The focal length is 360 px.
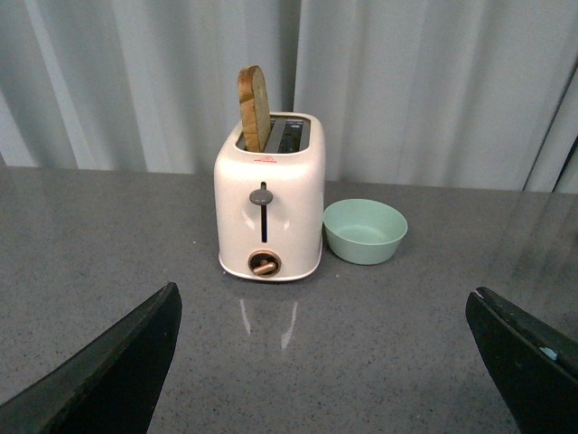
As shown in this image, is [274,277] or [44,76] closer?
[274,277]

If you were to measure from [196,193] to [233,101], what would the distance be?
18.2 centimetres

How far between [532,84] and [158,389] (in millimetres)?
730

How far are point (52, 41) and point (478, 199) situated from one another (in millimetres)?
804

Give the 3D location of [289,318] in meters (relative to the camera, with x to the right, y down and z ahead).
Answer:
(0.001, 0.111, 0.415)

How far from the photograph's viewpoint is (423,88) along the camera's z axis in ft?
2.037

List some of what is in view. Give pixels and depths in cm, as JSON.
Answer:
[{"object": "cream toaster", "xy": [270, 208], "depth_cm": 38.8}, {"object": "bread slice", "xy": [255, 108], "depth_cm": 42.7}, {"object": "pale green bowl", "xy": [366, 231], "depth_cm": 56.8}]

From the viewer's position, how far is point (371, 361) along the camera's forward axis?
1.206 ft

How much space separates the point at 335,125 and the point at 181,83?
0.292m

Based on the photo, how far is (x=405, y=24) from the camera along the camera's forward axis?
56.2 cm

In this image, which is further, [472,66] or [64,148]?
[64,148]

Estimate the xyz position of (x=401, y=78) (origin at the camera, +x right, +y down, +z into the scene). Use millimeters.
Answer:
(192, -244, 609)

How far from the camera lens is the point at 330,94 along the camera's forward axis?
0.635 m

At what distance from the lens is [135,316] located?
0.082 meters

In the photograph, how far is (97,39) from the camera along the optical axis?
61.9 centimetres

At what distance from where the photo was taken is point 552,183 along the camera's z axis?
2.300 ft

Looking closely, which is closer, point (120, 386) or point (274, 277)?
point (120, 386)

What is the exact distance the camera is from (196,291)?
45.0 cm
